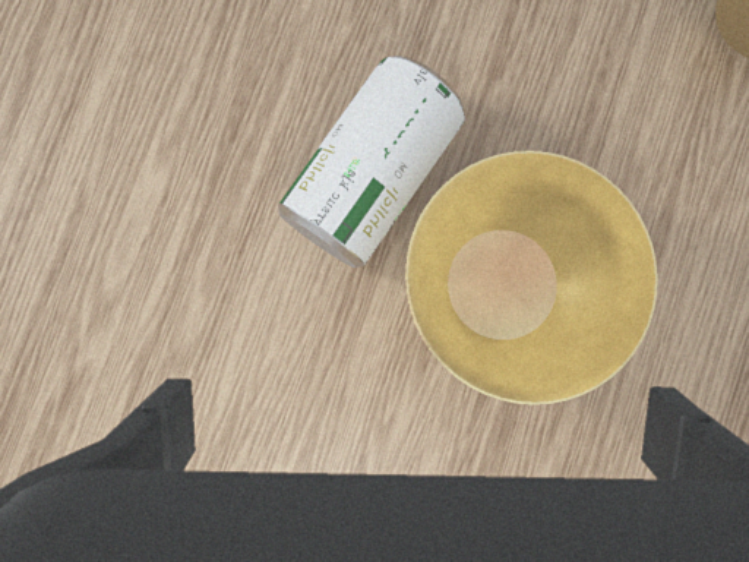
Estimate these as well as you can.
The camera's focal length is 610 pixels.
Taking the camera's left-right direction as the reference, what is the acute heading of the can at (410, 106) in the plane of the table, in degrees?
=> 55 degrees
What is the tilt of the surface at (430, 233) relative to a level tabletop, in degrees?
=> 63 degrees
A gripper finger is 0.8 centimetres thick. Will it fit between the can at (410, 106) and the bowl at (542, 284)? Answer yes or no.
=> yes
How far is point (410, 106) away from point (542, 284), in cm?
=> 15.3 centimetres
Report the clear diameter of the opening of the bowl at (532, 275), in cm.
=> 14.3 centimetres
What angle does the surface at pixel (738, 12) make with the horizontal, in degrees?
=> 90 degrees
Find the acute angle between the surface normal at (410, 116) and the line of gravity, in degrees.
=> 12 degrees
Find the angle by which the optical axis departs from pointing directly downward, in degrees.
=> 5 degrees
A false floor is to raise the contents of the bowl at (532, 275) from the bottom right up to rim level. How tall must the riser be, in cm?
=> 6.9 centimetres
